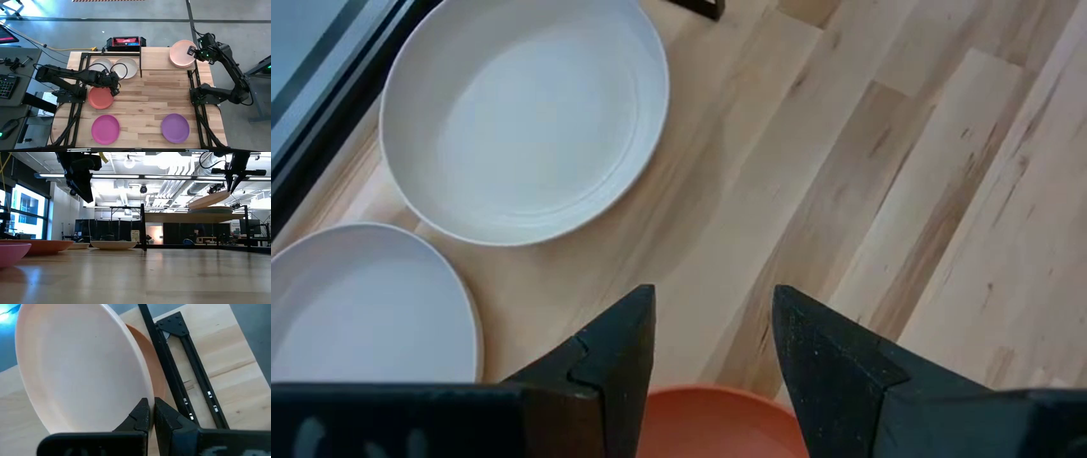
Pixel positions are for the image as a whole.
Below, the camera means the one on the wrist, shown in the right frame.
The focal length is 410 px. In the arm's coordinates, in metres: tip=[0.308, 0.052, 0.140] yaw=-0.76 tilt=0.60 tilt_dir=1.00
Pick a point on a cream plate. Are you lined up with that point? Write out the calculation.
Cream plate: pixel (361, 305)
Spot straight below the gripper: (731, 322)
Offset right in the image: about -0.256 m
Offset up in the image: about 0.011 m
Image right, in the arm's axes = (cos(yaw), sin(yaw)) = (cos(-0.76), sin(-0.76)) = (0.725, -0.689)
Image up, in the arm's axes = (-sin(yaw), cos(yaw)) = (0.689, 0.725)
Move = offset right * image right + offset up * image up = -0.256 * (0.725, -0.689) + 0.011 * (0.689, 0.725) = (-0.178, 0.184) m
Target = tip + move = (0.308, 0.052) + (-0.178, 0.184) = (0.130, 0.236) m
Length of the move = sqrt((-0.178)^2 + 0.184^2) = 0.256 m
Lined up (within 0.02 m)? 0.256 >= 0.02, so no
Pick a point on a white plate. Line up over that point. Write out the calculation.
White plate: pixel (523, 117)
Spot straight below the gripper: (731, 322)
Offset right in the image: about -0.144 m
Offset up in the image: about 0.144 m
Image right, in the arm's axes = (cos(yaw), sin(yaw)) = (cos(-0.76), sin(-0.76)) = (0.725, -0.689)
Image up, in the arm's axes = (-sin(yaw), cos(yaw)) = (0.689, 0.725)
Move = offset right * image right + offset up * image up = -0.144 * (0.725, -0.689) + 0.144 * (0.689, 0.725) = (-0.005, 0.204) m
Target = tip + move = (0.308, 0.052) + (-0.005, 0.204) = (0.303, 0.256) m
Length of the move = sqrt((-0.005)^2 + 0.204^2) = 0.204 m
Lined up already (within 0.02 m)? 0.204 >= 0.02, so no
